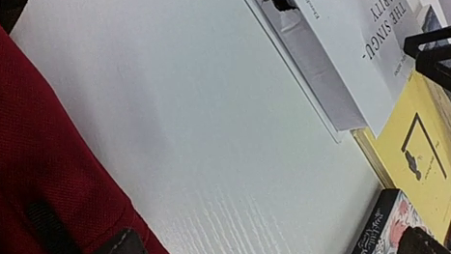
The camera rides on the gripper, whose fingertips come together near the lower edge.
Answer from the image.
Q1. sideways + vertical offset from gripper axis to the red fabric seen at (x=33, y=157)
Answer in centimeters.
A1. 8.9 cm left, 2.0 cm up

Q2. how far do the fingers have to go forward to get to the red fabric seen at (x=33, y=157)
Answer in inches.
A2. Approx. 0.5 in

